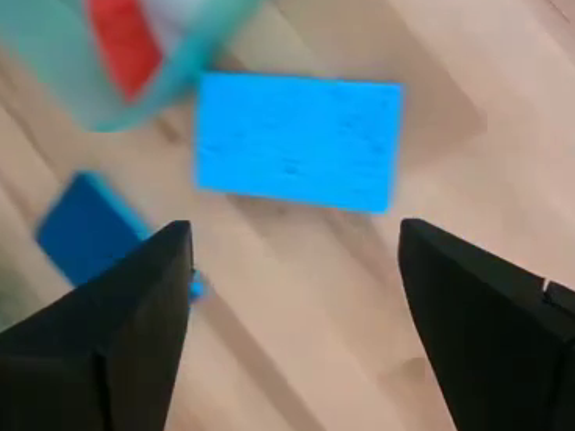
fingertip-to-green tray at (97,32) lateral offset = Left by 0.094 m
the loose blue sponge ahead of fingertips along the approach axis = 0.148 m
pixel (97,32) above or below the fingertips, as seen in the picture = Above
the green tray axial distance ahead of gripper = 0.171 m
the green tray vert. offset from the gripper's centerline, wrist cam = Up by 0.025 m
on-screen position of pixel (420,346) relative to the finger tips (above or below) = Below
